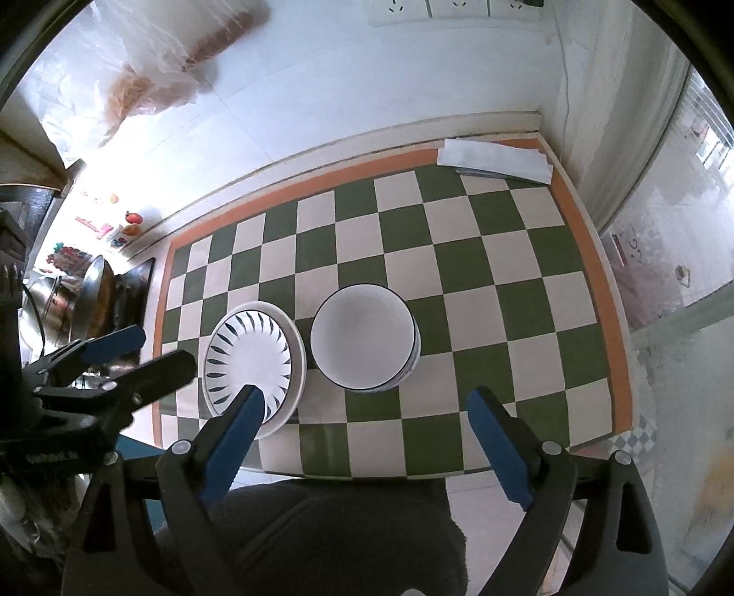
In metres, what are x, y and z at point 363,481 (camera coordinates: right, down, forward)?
(-0.007, 0.228, 0.337)

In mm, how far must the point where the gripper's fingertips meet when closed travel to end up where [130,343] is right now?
188

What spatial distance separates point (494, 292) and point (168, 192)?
2.312 ft

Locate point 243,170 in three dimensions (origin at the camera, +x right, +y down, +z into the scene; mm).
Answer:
(-263, -301, 503)

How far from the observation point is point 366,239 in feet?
1.437

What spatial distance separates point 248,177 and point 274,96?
0.205m

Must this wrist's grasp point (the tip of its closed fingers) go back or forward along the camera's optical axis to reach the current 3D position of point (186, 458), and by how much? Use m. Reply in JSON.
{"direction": "back", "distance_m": 0.067}

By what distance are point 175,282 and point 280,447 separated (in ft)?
1.516

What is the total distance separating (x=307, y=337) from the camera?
0.418m

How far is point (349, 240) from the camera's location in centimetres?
44.5

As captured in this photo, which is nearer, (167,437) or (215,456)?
(215,456)

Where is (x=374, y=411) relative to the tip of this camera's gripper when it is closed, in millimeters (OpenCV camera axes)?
(7, 94, 233)

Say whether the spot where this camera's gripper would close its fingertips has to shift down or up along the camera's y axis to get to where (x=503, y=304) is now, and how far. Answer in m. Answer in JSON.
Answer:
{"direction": "up", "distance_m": 0.048}

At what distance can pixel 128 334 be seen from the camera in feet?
0.525

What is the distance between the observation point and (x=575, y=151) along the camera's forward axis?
0.348m

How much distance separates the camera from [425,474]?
319mm

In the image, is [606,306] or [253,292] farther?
[253,292]

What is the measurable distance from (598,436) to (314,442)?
0.405 metres

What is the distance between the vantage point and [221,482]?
6.8cm

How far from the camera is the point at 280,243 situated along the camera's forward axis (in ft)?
1.591

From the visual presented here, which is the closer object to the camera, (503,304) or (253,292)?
(503,304)

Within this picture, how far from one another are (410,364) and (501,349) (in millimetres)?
139

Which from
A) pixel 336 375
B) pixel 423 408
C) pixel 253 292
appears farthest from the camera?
pixel 253 292

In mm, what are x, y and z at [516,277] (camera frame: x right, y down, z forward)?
(206, -50, 357)

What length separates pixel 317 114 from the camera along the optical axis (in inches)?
15.81

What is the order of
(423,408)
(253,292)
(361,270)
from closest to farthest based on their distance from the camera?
1. (423,408)
2. (361,270)
3. (253,292)

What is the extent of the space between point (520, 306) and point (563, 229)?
0.509 feet
